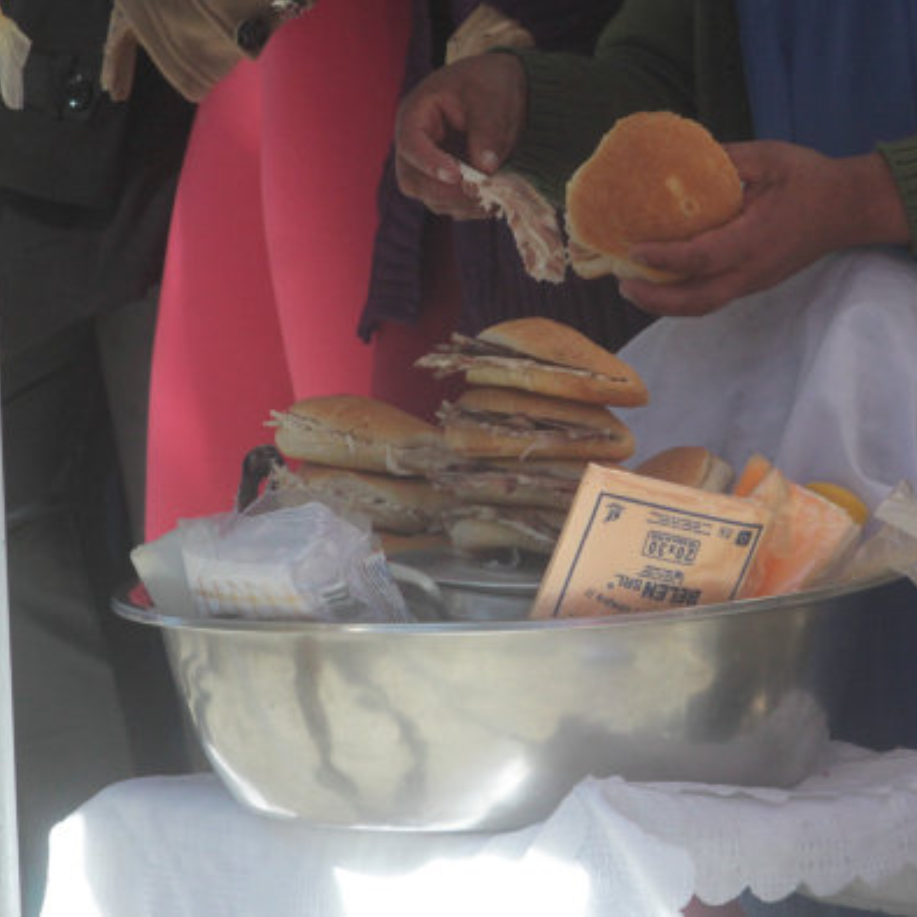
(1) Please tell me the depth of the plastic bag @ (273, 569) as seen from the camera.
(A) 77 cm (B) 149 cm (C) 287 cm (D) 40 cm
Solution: B
